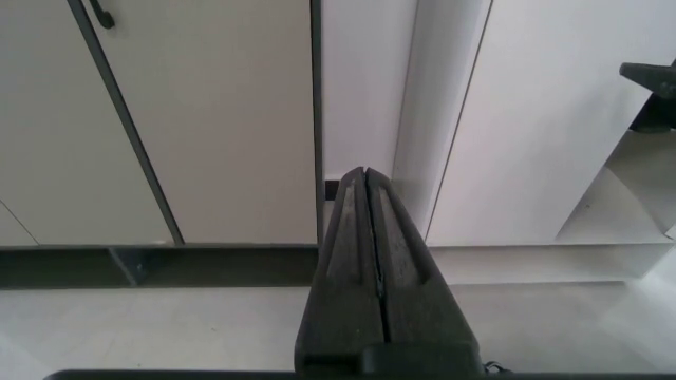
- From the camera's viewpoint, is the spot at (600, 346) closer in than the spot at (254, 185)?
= no
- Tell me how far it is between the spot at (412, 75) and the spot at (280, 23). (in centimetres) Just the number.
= 22.6
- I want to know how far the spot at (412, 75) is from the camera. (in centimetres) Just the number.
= 43.0
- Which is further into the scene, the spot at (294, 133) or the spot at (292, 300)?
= spot at (292, 300)
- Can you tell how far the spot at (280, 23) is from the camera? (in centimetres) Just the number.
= 25.1
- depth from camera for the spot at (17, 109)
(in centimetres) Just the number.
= 29.1
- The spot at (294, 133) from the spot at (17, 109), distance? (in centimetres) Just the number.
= 23.5
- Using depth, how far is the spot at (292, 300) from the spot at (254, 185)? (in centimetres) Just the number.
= 19.8
